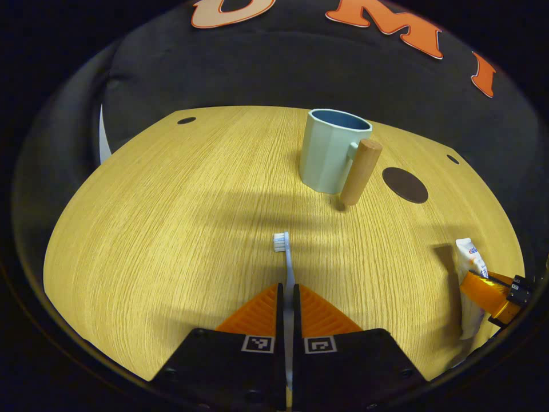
Prompt: How far away does the spot at (305,216) sit from the point where this was shot? Round it.
Response: 21 cm.

Prompt: Let me know the depth of the spot at (134,230). Round it.
Response: 19 cm.

Prompt: Give me the depth of the spot at (318,345). Round it.
Response: 6 cm.

